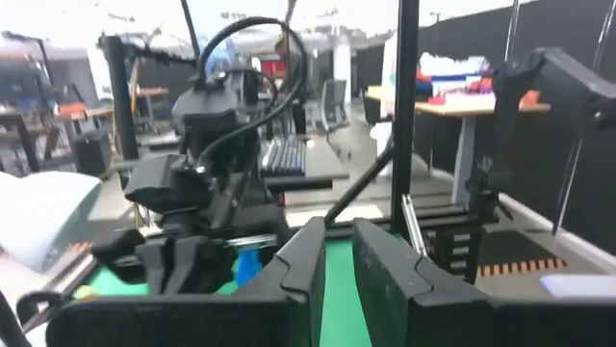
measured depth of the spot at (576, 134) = 222 centimetres
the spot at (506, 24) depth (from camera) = 277 centimetres
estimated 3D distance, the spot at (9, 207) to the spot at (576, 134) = 295 centimetres
